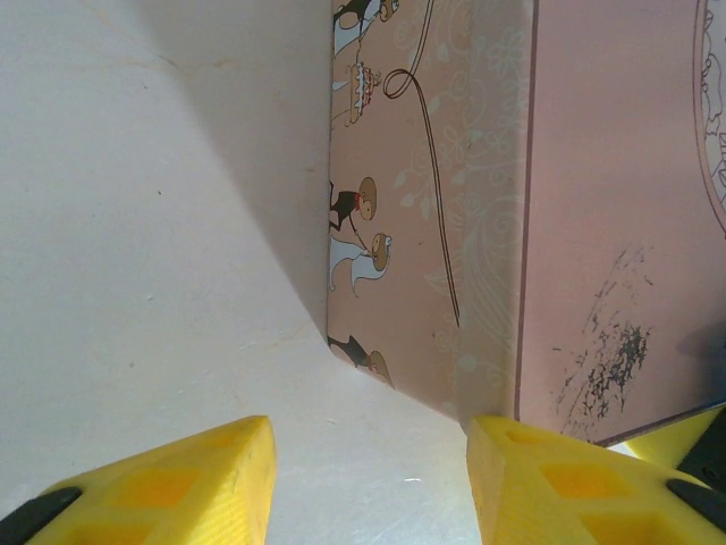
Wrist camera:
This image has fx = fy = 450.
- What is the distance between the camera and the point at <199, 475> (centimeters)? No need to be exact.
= 7
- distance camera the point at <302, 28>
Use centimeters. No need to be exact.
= 15
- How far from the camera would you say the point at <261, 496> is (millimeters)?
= 84
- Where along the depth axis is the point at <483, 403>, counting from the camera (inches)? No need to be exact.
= 4
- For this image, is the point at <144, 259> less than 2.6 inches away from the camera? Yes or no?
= No.
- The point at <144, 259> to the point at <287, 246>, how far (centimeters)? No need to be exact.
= 4
